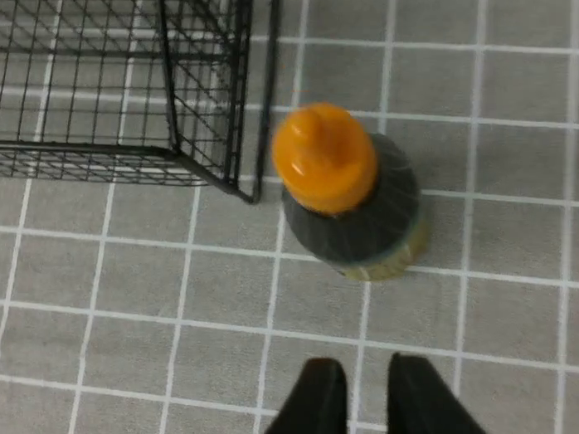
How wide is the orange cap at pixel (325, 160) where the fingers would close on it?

0.030 metres

